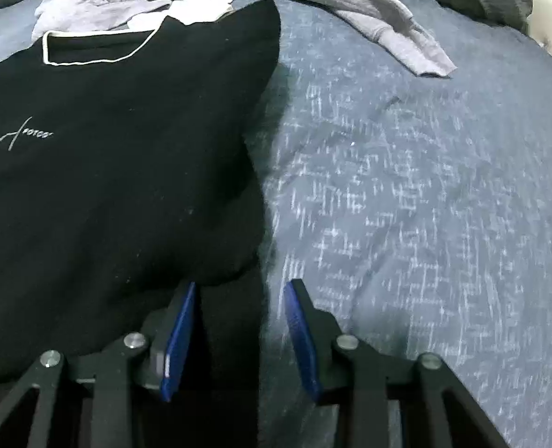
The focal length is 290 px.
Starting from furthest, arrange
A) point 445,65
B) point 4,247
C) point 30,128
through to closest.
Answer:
point 445,65 → point 30,128 → point 4,247

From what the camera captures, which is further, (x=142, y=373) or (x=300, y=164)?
(x=300, y=164)

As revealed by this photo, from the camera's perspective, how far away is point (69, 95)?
0.17 meters

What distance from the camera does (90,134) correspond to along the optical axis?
5.69 inches

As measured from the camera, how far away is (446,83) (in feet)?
0.82

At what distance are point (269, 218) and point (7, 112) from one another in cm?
25.0

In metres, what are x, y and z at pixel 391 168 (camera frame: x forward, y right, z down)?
(0.176, 0.077, -0.035)

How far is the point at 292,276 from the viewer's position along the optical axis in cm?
13.8

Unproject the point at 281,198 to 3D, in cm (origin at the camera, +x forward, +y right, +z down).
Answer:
(15.7, 0.3, -1.4)

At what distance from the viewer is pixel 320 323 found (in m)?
0.09

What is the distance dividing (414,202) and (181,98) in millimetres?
159

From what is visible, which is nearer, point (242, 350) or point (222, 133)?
point (242, 350)

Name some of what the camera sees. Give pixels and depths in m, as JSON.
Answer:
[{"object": "blue-grey bedspread", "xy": [428, 220], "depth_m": 0.160}, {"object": "grey garment", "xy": [358, 1], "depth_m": 0.273}, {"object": "sweater", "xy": [78, 173], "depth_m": 0.129}]

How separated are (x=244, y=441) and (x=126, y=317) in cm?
7.3

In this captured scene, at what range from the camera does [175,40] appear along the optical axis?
207 mm

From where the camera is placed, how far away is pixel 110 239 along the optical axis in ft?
0.38

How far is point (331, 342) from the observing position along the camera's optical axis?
0.08 meters

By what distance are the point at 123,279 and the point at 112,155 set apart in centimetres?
7.3
